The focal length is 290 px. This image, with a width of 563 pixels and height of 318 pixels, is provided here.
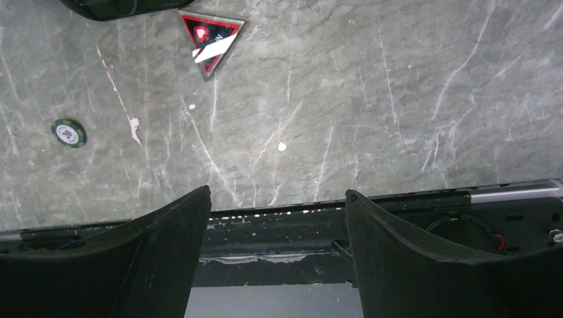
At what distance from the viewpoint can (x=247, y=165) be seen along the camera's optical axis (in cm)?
32.9

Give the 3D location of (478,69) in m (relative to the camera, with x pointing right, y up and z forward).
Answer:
(0.165, 0.076, 0.246)

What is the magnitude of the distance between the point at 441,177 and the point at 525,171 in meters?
0.07

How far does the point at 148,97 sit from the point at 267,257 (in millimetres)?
241

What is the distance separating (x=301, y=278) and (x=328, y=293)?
0.138ft

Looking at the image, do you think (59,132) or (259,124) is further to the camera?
(59,132)

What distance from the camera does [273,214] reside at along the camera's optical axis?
34.9 centimetres

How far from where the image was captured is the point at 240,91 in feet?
0.96

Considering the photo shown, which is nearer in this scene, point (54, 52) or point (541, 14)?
point (541, 14)

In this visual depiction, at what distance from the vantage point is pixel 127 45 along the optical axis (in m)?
0.30

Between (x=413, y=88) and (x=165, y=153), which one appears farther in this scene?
(x=165, y=153)

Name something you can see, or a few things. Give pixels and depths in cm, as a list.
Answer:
- rail (398, 199): 31.1 cm

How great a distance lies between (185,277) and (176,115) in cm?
23.9

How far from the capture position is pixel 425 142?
11.03 inches

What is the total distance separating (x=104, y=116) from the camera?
0.34 meters

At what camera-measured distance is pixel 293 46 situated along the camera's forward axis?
0.27m

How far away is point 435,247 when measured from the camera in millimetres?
74

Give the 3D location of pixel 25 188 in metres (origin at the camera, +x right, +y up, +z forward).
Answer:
(-0.380, -0.045, 0.414)
